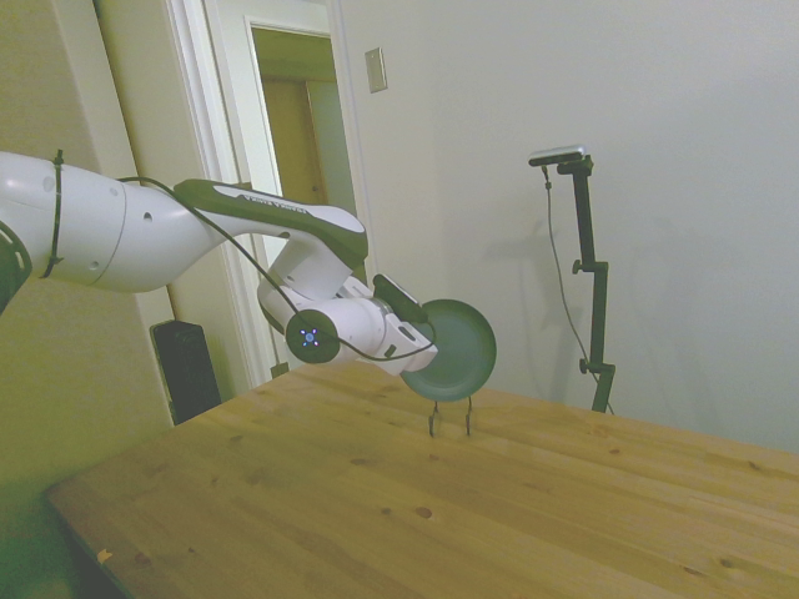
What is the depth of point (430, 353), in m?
0.753
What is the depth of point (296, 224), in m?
0.580
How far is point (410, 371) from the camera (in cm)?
75.0
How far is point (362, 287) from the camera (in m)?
0.821
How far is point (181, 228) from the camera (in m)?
0.496
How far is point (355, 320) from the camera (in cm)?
62.1
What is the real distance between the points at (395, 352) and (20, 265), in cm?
45.5
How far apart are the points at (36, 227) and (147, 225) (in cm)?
8.9
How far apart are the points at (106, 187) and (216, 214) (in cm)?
10.1
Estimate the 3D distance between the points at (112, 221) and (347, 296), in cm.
37.7
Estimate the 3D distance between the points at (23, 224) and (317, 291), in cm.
32.1
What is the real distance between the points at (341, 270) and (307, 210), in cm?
8.9
